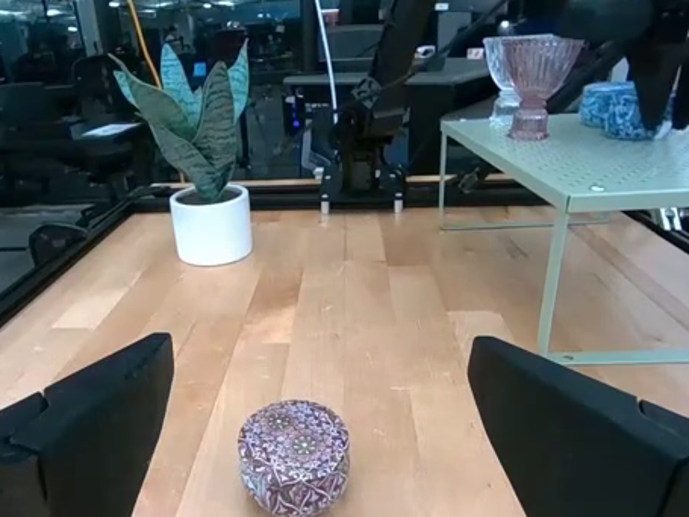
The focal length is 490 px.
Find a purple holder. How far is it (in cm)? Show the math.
Location: (294, 457)
Endpoints: (240, 459), (349, 459)
Apparent size = 349 - 240 = 109 px
Actual size ≈ 6.0 cm
Distance = focal length * actual size / apparent size = 490 * 6.0 / 109 = 27.0 cm
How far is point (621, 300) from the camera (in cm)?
46.0
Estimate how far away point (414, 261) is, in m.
0.567
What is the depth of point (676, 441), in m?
0.061
